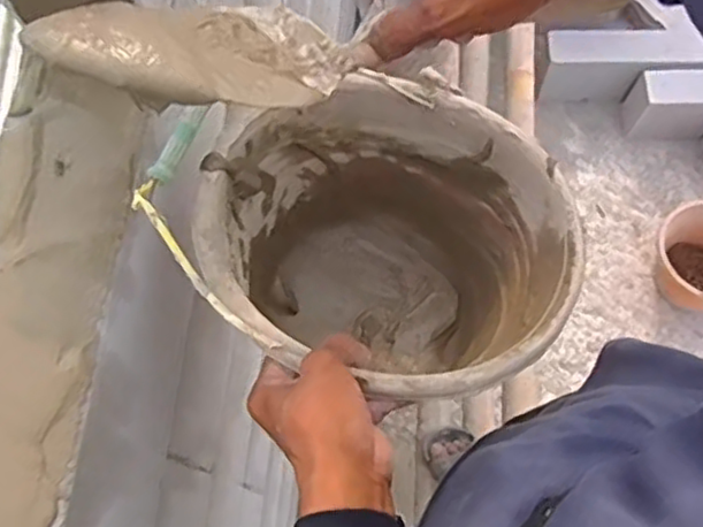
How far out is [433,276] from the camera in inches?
29.03

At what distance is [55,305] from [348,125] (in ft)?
0.945

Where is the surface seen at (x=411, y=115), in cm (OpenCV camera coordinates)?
(5.0, -12.4, 64.2)

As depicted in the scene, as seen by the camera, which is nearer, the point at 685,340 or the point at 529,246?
the point at 529,246

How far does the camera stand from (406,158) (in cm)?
68.2

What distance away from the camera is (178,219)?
571mm

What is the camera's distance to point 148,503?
0.632 metres

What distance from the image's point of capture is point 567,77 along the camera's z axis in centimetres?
220.4

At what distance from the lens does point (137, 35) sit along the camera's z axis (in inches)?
15.65

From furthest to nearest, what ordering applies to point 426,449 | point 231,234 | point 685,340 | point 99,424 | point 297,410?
1. point 685,340
2. point 426,449
3. point 231,234
4. point 99,424
5. point 297,410

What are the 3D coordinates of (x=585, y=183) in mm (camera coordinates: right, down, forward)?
(674, -231, 2191)

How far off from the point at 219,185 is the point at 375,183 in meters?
0.190

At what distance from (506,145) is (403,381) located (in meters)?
0.226

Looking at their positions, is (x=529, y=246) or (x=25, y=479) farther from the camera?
(x=529, y=246)

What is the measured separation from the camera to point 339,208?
74.8 cm

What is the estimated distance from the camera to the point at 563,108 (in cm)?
223.2

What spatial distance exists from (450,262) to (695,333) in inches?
60.24

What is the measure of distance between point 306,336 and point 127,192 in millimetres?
263

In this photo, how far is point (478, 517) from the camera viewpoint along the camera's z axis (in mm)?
482

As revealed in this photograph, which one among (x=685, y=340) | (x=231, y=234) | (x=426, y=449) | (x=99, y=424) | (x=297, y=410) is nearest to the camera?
(x=297, y=410)

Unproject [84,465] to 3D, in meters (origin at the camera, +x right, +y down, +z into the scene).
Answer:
(-0.161, 0.122, 0.471)

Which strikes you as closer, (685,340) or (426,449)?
(426,449)

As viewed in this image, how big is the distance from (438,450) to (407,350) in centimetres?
75.7
